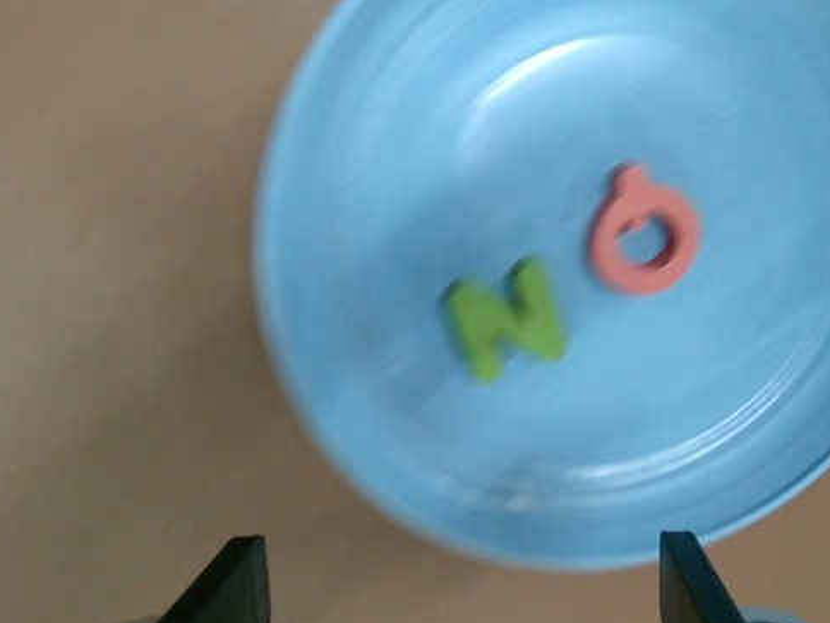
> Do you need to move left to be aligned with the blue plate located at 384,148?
Yes
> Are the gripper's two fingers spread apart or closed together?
The gripper's two fingers are spread apart.
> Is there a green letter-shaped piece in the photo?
Yes, there is a green letter-shaped piece.
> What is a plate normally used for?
A plate is normally used for serving or holding food.
